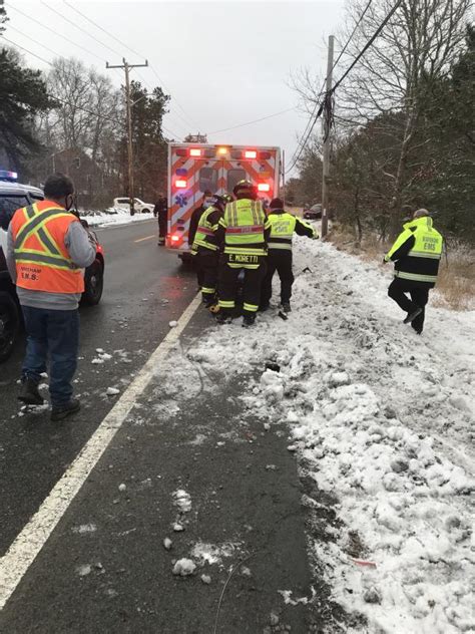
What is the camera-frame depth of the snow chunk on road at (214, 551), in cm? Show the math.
Opposite edges: (190, 553), (235, 554)
Actual size across the line of sight ≈ 24.1 cm
Apparent size = √((235 − 190)² + (554 − 553)²) = 45 px
Focal length ≈ 480 px
Depth = focal length × actual size ÷ apparent size = 480 × 24.1 ÷ 45 = 257.1 cm
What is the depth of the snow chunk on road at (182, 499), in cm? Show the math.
Opposite edges: (182, 489), (182, 513)
Actual size across the line of sight ≈ 14.9 cm
Apparent size = 513 − 489 = 24 px
Depth = focal length × actual size ÷ apparent size = 480 × 14.9 ÷ 24 = 298.0 cm
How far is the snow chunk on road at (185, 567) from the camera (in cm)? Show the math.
Opposite edges: (172, 567), (196, 567)
Actual size across the line of sight ≈ 12.0 cm
Apparent size = 196 − 172 = 24 px
Depth = focal length × actual size ÷ apparent size = 480 × 12.0 ÷ 24 = 240.0 cm
